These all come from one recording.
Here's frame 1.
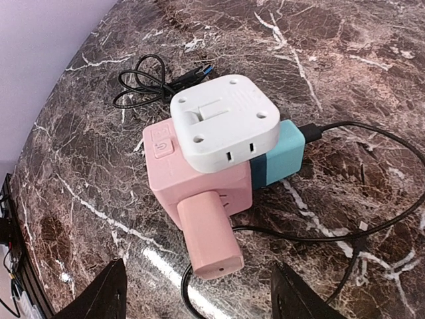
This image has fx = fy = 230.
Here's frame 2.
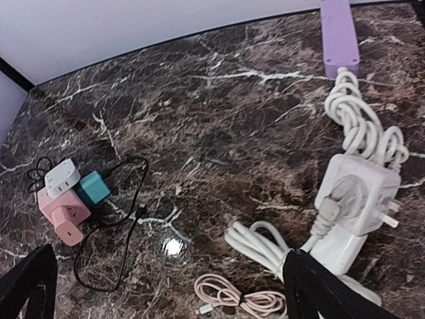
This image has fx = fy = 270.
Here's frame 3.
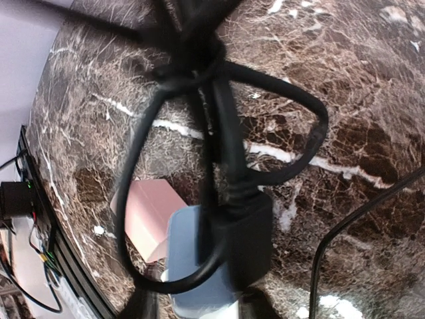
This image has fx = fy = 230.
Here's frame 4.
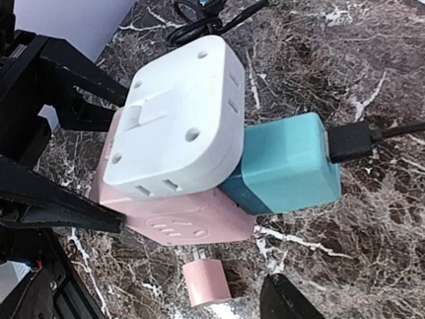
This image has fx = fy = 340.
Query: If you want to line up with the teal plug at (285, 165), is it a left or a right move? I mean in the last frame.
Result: right
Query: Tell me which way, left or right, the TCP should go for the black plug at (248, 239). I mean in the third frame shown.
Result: right
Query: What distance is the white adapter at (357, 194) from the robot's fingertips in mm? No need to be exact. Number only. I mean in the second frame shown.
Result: 162
